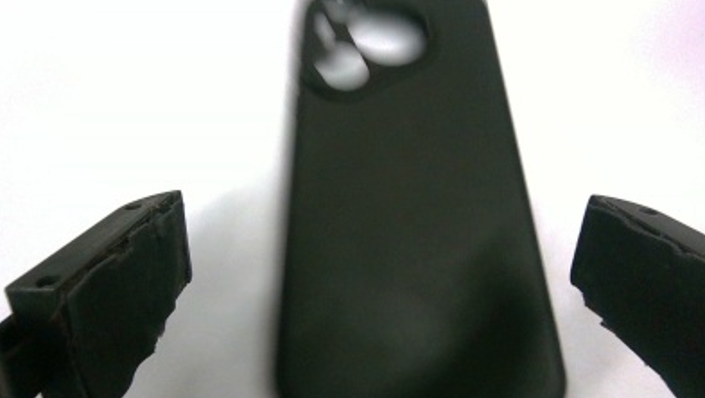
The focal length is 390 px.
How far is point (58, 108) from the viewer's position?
16.2 centimetres

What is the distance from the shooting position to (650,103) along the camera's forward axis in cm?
16.0

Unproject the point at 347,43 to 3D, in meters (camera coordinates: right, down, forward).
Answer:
(-0.002, -0.070, 0.175)

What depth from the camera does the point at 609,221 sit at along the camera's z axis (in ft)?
0.267

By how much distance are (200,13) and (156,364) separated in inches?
6.21

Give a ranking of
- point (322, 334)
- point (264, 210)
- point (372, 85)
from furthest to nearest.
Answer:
point (372, 85) → point (264, 210) → point (322, 334)

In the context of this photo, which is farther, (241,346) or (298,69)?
(298,69)

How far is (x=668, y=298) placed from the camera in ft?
0.232

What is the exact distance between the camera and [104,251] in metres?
0.066

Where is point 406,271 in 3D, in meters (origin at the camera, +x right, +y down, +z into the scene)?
(0.018, 0.024, 0.130)

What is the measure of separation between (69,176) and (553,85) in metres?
0.199

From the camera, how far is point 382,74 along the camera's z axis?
167mm

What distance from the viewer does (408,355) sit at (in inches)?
3.88

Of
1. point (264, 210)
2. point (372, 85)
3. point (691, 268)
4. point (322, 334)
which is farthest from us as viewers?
point (372, 85)

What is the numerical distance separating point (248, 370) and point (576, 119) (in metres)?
0.153

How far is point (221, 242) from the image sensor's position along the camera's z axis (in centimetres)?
13.5

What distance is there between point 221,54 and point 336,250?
0.107 metres

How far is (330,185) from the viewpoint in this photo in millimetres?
144

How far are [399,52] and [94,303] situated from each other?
151 mm

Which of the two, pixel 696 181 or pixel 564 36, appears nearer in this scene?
pixel 696 181

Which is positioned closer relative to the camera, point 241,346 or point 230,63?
point 241,346

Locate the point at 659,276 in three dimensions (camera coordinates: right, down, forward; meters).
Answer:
(0.056, 0.014, 0.072)

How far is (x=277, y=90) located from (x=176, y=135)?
0.045m
